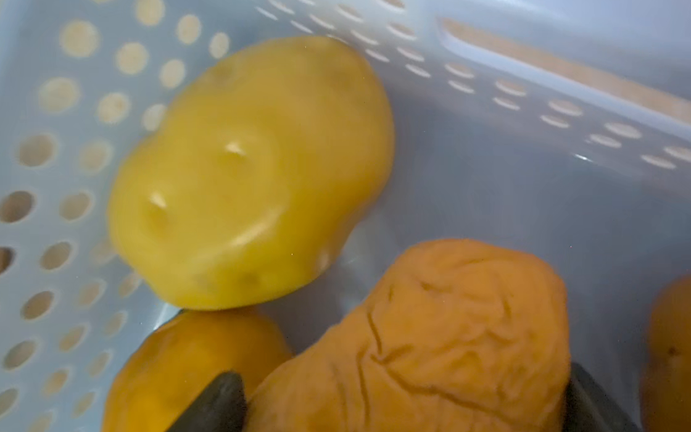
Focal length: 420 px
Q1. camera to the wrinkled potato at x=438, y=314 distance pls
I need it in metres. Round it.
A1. 0.08

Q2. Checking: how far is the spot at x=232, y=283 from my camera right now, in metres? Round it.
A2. 0.13

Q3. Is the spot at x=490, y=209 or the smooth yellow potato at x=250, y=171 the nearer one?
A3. smooth yellow potato at x=250, y=171

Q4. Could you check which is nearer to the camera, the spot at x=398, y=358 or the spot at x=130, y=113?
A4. spot at x=398, y=358

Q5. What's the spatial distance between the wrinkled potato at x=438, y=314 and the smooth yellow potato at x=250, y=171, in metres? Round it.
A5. 0.06

